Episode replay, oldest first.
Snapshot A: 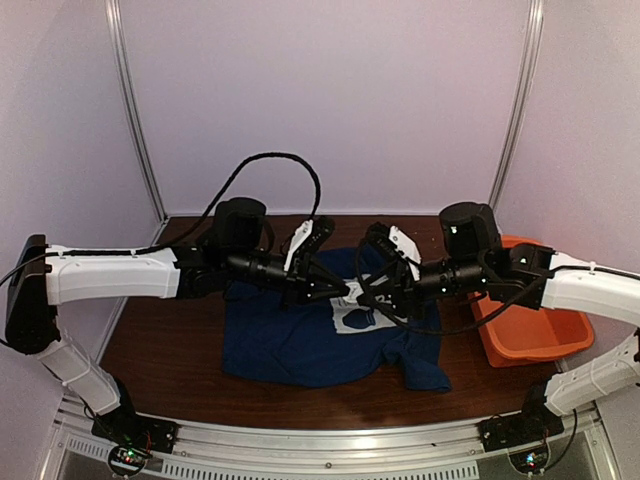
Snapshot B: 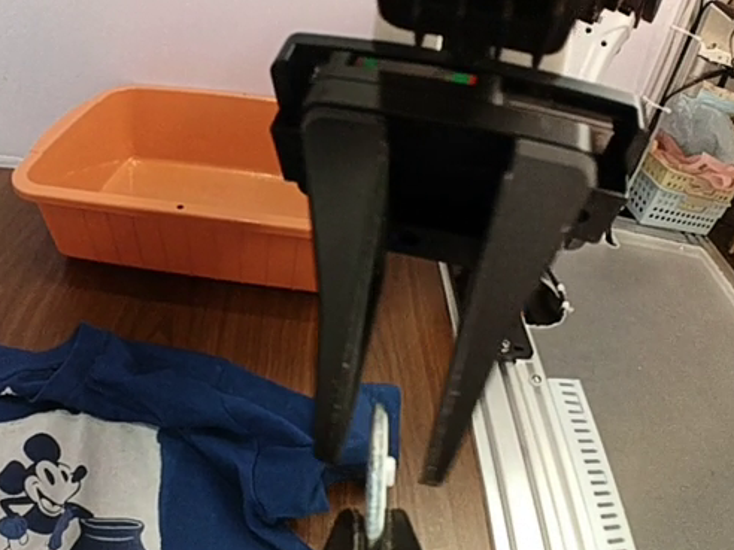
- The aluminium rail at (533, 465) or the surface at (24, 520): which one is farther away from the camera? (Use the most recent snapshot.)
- The aluminium rail at (533, 465)
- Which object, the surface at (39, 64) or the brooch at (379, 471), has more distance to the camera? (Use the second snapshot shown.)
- The surface at (39, 64)
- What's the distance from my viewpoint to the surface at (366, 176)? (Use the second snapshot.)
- 10.7 cm
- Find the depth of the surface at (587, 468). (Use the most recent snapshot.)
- 39.2 cm
